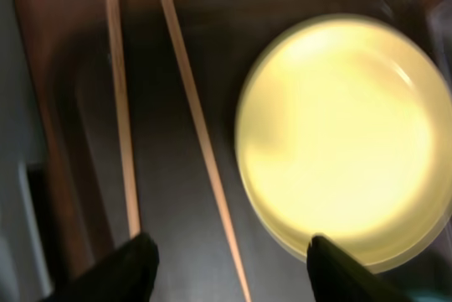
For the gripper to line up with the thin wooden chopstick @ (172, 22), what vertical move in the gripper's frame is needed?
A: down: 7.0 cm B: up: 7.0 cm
B
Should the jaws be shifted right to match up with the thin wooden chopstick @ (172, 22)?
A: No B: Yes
A
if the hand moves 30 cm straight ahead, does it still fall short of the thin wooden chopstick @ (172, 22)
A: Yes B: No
B
